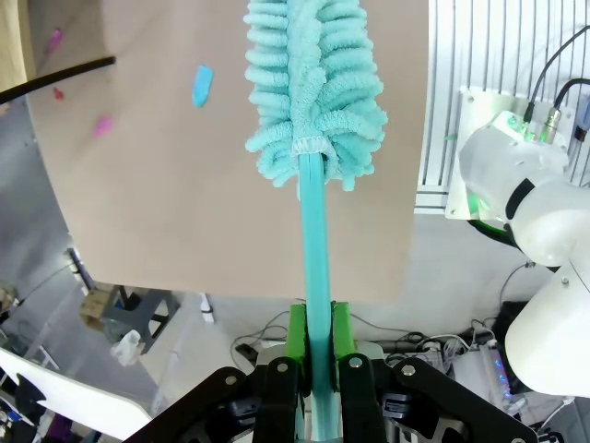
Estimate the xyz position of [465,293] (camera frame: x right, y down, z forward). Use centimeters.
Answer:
(89.4, 35.6, 163.2)

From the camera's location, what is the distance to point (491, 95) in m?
0.452

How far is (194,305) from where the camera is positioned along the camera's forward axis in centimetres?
191.2

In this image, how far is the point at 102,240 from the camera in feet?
1.750

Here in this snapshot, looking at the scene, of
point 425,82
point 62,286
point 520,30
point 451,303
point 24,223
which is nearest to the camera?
point 425,82

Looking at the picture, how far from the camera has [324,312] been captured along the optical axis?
0.125 metres

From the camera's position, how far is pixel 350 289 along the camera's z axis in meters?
0.531

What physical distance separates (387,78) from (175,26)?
0.261 meters

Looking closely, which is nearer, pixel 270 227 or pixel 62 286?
pixel 270 227

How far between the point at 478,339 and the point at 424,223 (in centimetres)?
96.6

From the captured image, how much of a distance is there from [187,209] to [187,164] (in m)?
0.074

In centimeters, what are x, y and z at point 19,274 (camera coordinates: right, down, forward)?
(-239.3, 40.1, 213.0)

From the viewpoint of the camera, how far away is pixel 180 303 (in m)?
1.933

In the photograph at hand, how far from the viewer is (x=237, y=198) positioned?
0.459 m

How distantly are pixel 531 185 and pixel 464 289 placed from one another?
4.774ft

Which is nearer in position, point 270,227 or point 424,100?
point 424,100

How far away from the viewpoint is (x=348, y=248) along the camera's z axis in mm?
487

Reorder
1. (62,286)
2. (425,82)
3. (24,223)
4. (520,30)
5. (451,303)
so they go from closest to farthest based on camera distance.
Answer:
(425,82) < (520,30) < (451,303) < (24,223) < (62,286)

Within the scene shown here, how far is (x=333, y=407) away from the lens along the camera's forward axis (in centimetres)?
12.2

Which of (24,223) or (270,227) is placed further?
(24,223)

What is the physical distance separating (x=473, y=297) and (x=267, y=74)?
1849mm

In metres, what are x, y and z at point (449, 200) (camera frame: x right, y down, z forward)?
(0.273, -0.049, 0.566)

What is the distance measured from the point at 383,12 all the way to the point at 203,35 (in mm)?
208
